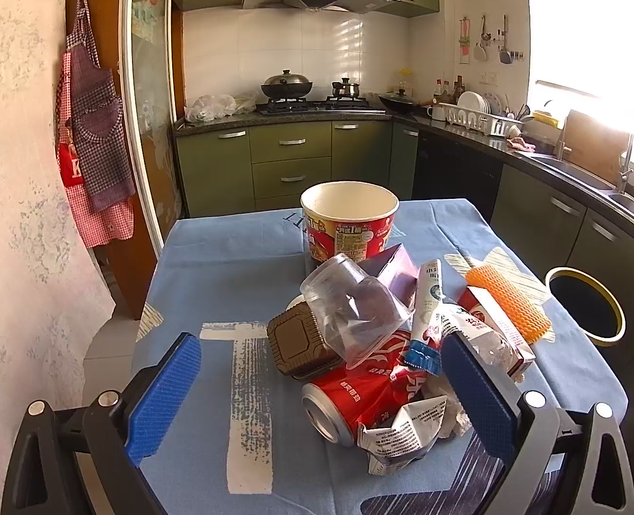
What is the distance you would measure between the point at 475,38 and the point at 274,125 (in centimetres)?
144.6

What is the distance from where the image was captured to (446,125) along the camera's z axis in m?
1.366

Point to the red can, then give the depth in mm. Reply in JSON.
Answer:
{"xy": [357, 400], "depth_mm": 195}

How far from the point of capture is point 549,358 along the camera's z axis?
0.878ft

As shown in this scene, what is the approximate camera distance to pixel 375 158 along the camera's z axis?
1.729 m

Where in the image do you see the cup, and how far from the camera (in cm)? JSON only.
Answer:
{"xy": [348, 314], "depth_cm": 23.5}

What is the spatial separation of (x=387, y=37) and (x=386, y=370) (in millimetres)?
2419

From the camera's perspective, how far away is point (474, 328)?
23.3 centimetres

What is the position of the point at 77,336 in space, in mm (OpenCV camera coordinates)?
(-812, 270, 728)

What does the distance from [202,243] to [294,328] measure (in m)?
0.282

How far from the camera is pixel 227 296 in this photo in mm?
382

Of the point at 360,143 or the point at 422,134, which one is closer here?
the point at 422,134

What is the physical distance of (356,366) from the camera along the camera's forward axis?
0.227 m

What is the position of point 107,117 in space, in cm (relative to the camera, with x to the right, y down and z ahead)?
(-71.4, -47.6, 72.9)

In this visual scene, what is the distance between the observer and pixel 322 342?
9.78 inches

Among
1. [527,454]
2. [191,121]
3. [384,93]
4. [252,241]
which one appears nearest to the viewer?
[527,454]

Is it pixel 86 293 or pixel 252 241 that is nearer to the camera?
pixel 252 241

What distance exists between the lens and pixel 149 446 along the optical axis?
0.204 ft

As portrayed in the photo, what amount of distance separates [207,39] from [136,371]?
206.4 cm
